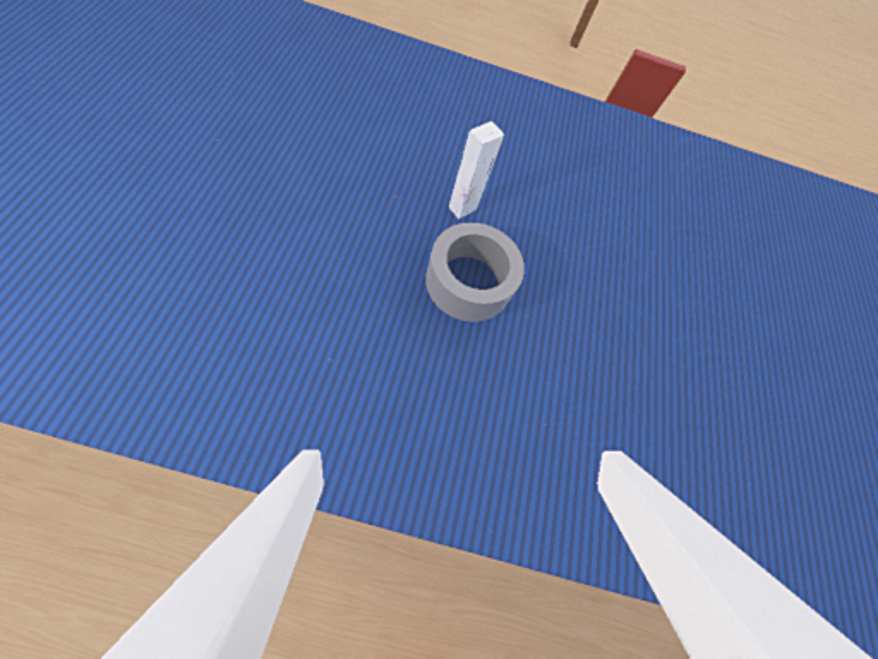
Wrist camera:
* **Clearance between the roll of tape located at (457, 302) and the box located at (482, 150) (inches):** 1.7 in
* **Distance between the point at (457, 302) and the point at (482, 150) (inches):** 6.7 in
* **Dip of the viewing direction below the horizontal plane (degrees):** 64°
